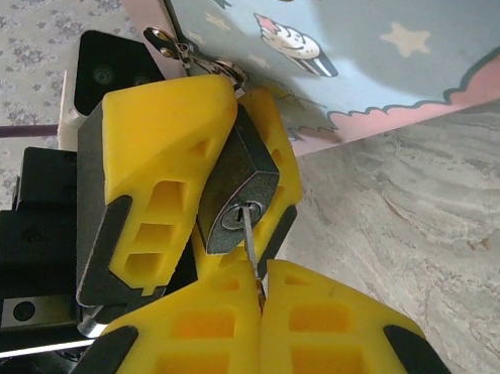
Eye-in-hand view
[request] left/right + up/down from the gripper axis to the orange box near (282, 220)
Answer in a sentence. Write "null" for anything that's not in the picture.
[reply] null
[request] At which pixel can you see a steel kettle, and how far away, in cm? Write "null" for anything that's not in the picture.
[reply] null
